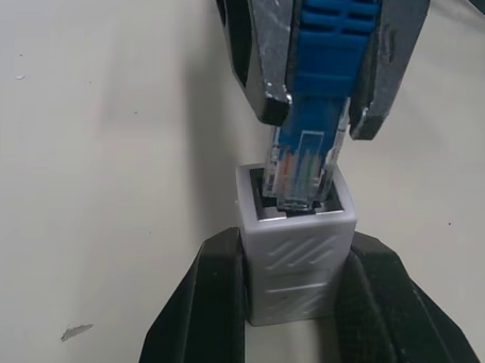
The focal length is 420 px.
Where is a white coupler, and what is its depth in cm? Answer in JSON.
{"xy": [296, 265], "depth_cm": 8.2}
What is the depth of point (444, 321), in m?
0.07
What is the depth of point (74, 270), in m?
0.11
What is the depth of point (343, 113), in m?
0.07
